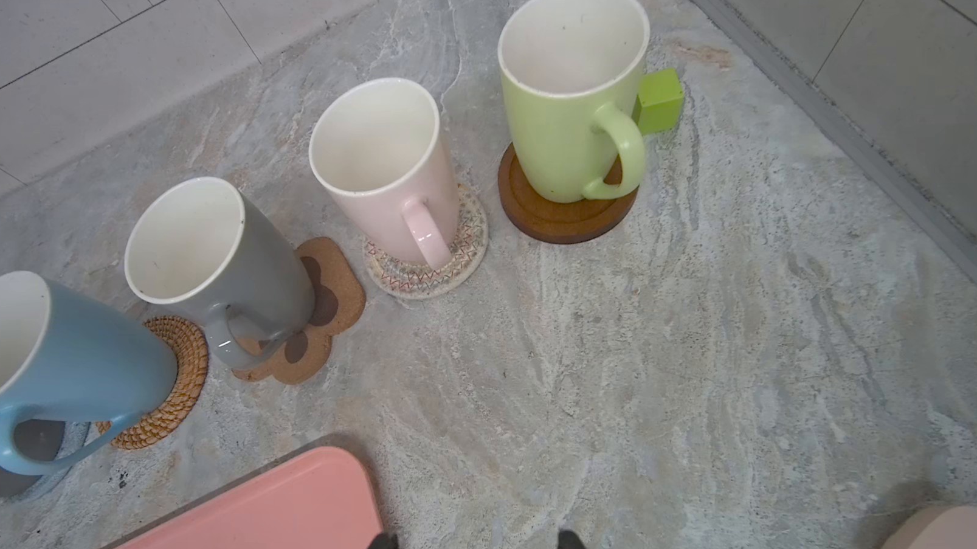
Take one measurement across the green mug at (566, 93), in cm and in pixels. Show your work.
Real size ≈ 7.5 cm
Edges: (503, 93), (637, 93)
Apparent size = 637 - 503 = 134 px
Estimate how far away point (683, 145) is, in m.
0.321
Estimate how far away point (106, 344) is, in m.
0.279
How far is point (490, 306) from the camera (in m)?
0.310
